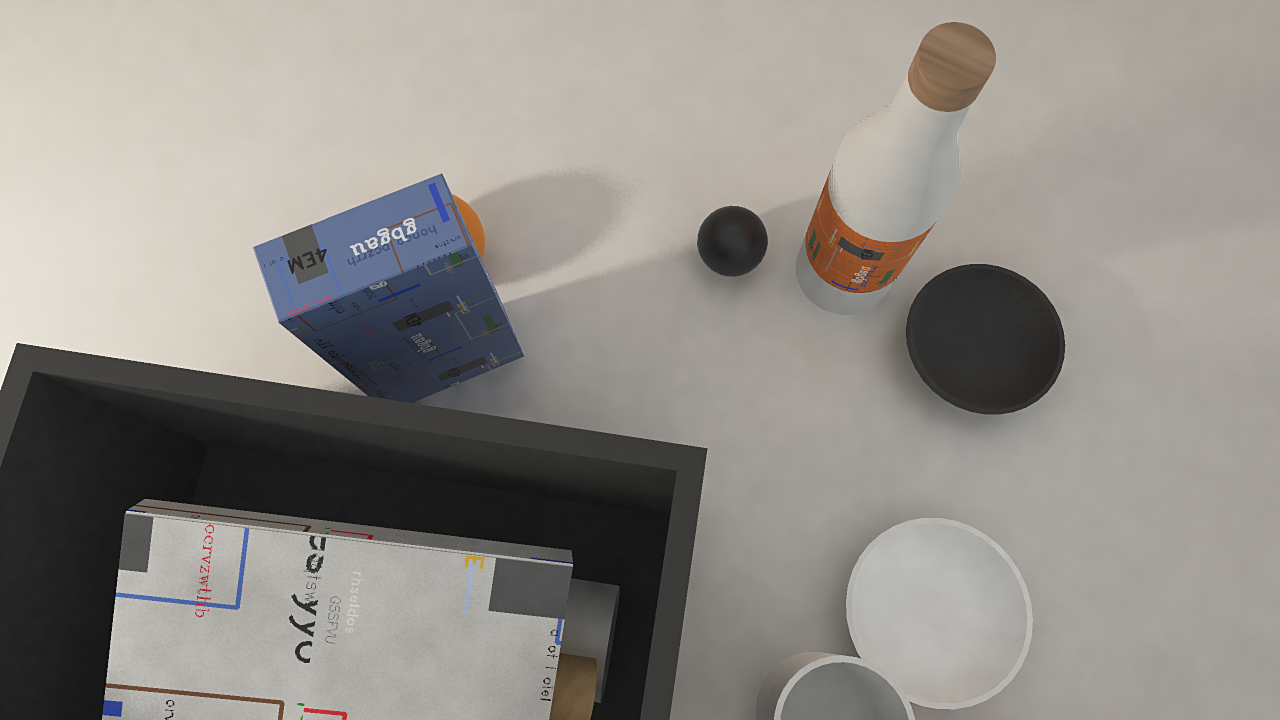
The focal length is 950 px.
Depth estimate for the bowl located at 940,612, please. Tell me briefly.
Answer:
The depth is 21.0 in.
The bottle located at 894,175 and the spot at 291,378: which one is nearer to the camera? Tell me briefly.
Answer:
The bottle located at 894,175 is closest.
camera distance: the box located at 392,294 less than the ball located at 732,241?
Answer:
yes
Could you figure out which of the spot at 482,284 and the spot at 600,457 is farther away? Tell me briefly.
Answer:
The spot at 482,284, by depth.
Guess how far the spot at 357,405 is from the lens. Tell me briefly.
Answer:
It's 15.8 in away.
